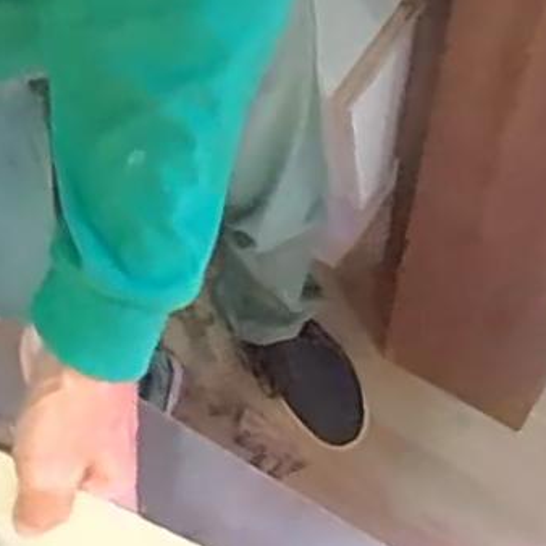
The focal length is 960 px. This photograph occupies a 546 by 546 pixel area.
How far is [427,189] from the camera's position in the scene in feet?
3.116

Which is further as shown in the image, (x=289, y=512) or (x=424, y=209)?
(x=424, y=209)

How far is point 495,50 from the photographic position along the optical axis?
0.720 meters

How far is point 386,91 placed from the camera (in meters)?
0.900

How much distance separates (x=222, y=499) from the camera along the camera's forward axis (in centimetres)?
58.4

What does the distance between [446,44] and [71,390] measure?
43.4 centimetres

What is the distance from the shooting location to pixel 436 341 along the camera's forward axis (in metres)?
1.168

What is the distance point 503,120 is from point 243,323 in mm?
504

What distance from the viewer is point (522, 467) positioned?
3.953 ft

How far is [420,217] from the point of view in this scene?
1.006 meters

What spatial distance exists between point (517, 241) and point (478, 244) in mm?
61

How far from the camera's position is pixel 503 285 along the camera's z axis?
975 millimetres

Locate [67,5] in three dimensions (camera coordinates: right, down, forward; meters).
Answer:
(-0.077, -0.102, 0.396)

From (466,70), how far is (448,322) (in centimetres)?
43.2

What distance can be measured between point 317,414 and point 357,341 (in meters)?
0.112

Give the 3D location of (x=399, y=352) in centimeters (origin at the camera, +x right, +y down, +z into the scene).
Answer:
(16.6, 10.4, 124.7)

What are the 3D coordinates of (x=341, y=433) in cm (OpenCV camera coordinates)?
(8.9, 20.8, 123.7)

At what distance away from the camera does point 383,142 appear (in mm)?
965

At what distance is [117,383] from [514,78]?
446mm
